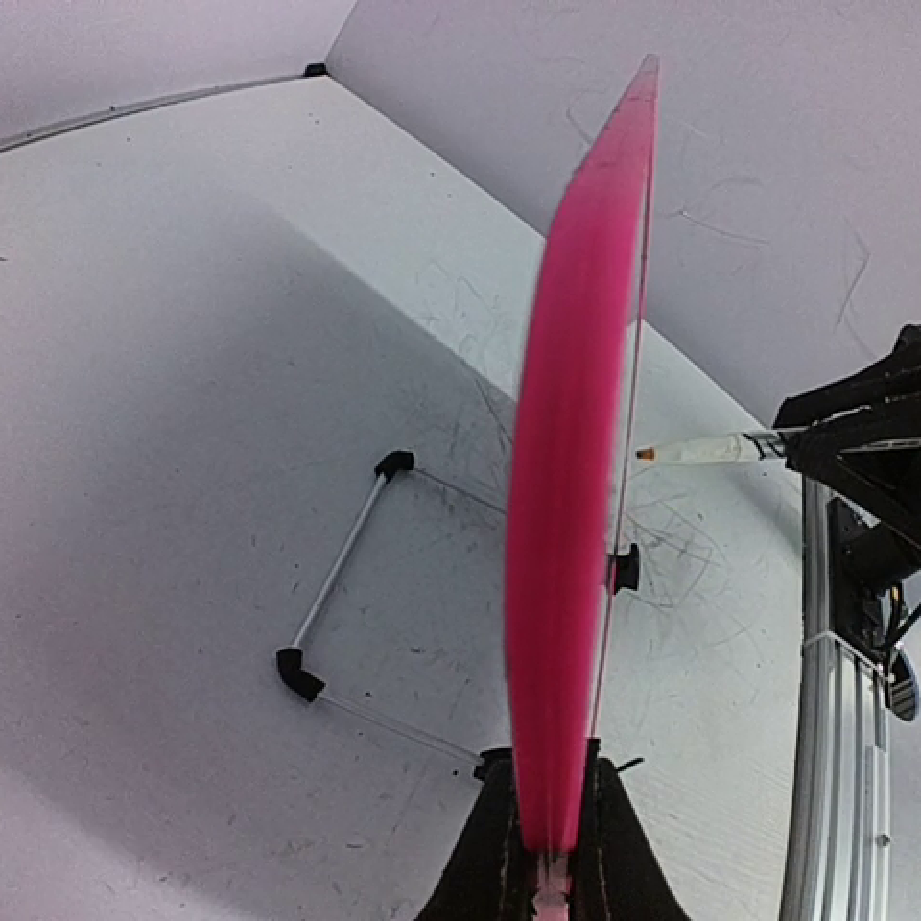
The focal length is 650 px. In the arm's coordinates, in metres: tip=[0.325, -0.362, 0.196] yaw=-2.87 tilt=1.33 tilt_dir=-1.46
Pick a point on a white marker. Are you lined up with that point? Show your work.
White marker: pixel (751, 446)
Going straight down, the gripper lands at: (288, 883)
Gap right in the picture ≈ 0.074 m
Gap up in the picture ≈ 0.122 m
Picture right, in the arm's axes = (cos(yaw), sin(yaw)) = (cos(-2.87), sin(-2.87)) = (-0.963, -0.268)
Picture up, in the arm's axes = (-sin(yaw), cos(yaw)) = (0.268, -0.963)
Move = gap right × picture right + gap up × picture up = 0.074 × (-0.963, -0.268) + 0.122 × (0.268, -0.963) = (-0.039, -0.137) m
Goal = tip + move = (0.325, -0.362) + (-0.039, -0.137) = (0.286, -0.499) m
Distance to move = √((-0.039)² + (-0.137)²) = 0.142 m
Lined up (within 0.02 m)? 0.142 ≥ 0.02, so no
